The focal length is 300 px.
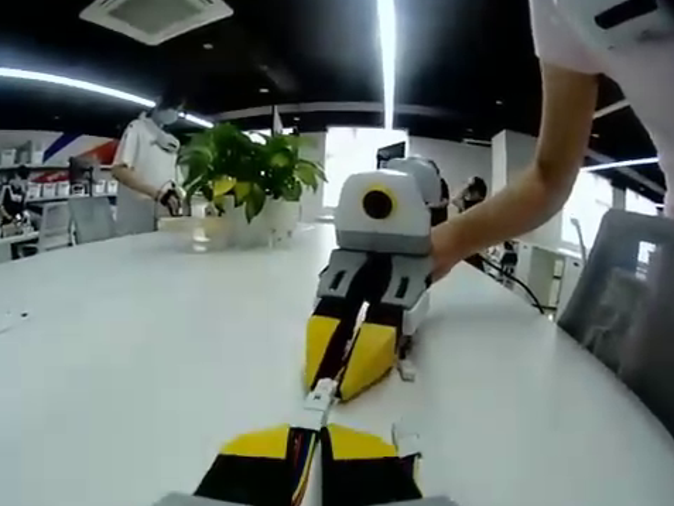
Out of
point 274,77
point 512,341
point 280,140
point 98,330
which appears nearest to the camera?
point 98,330

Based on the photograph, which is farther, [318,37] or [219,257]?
[318,37]

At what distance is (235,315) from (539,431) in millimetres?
264

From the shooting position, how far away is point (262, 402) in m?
0.14

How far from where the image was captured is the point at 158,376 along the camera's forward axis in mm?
151

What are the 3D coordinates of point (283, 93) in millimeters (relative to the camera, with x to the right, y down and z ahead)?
(-862, -2770, 4578)

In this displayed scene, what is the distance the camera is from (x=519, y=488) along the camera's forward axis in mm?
80

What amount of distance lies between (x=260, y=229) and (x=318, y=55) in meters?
3.66

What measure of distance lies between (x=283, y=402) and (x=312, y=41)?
3892 millimetres

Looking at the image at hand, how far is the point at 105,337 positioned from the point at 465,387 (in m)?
0.28

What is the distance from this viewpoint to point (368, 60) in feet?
11.00

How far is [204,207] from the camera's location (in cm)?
73.8

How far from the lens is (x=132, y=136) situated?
1.11 m

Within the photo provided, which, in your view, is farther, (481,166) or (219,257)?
(481,166)

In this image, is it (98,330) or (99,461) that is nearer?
(99,461)

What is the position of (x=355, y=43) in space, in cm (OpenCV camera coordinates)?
(27.2, -254.5, 294.6)

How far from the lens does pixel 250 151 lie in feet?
2.13

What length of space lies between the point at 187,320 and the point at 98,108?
6.01 meters

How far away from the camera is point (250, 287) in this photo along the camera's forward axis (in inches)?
14.50

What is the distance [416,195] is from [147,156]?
4.822 ft

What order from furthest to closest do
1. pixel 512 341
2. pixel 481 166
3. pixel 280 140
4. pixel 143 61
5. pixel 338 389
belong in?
pixel 481 166
pixel 143 61
pixel 280 140
pixel 512 341
pixel 338 389

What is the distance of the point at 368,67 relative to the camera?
11.645ft

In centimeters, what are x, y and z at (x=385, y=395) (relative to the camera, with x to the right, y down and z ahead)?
(3.0, 8.3, 16.0)
